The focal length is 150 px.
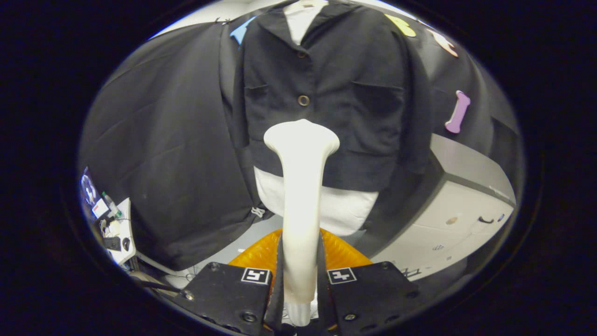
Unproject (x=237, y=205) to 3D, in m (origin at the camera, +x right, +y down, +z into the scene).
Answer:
(-0.515, 0.318, 1.081)

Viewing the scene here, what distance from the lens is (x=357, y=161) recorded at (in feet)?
0.64

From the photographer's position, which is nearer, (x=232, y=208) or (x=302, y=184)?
(x=302, y=184)

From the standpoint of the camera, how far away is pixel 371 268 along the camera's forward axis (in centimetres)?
6.1

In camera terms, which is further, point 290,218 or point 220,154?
point 220,154

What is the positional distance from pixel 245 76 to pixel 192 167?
79.9 centimetres

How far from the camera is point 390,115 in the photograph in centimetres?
15.2

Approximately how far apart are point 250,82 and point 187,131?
0.72 meters

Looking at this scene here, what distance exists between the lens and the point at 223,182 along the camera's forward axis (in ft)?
3.06

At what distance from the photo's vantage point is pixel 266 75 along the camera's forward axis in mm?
173

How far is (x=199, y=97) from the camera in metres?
0.60

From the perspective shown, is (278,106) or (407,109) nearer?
(407,109)

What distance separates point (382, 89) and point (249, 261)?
230 mm

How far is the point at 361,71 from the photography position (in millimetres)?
129

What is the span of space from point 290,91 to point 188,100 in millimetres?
798

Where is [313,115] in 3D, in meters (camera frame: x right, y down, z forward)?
(0.013, -0.081, 0.183)

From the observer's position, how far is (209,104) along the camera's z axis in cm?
66.8

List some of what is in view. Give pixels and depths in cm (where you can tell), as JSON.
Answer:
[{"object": "grey-white cabinet", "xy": [461, 200]}, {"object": "dark buttoned jacket", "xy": [326, 93], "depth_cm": 16.0}, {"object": "small white table", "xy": [119, 233]}, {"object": "white shirt", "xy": [345, 210]}, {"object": "brass button", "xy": [303, 100], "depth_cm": 17.6}, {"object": "white garment steamer", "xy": [301, 186], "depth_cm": 12.9}]
